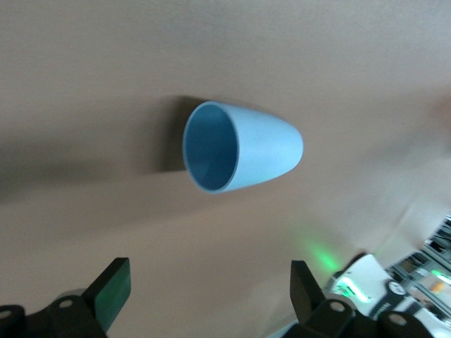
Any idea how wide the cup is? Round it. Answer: 3 inches
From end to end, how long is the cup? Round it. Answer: 5 inches
